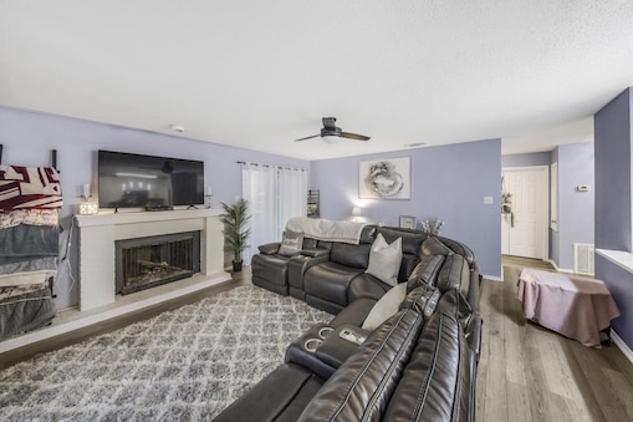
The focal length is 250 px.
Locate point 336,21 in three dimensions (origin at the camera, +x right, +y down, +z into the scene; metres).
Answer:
(0.11, -0.99, 1.23)

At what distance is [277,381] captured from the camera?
134 centimetres

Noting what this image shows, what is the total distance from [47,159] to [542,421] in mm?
4943

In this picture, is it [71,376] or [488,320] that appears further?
[488,320]

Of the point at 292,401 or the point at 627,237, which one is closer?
the point at 292,401

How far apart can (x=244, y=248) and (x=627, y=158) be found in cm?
490

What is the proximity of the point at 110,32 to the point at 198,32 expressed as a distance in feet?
1.61

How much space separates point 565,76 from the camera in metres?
1.69

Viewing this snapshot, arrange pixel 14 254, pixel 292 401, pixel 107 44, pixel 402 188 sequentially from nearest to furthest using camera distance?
pixel 292 401 → pixel 107 44 → pixel 14 254 → pixel 402 188

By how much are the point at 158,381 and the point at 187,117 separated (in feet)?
8.36

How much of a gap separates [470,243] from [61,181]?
5698mm

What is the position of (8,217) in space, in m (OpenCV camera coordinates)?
(-2.90, 0.04, 2.56)

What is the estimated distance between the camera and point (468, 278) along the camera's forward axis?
184cm

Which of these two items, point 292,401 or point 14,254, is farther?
point 14,254

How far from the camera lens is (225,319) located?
278 cm

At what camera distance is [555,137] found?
3.52m

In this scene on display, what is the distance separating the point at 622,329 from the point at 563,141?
10.1 feet

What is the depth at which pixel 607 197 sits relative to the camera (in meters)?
2.23

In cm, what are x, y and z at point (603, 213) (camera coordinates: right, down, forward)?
(291, 1, 231)

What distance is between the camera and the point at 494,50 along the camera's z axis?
141 cm

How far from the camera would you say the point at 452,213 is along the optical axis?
4.26 metres

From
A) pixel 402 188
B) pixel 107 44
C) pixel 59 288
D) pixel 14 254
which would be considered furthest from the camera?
pixel 402 188

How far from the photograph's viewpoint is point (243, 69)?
5.73 feet
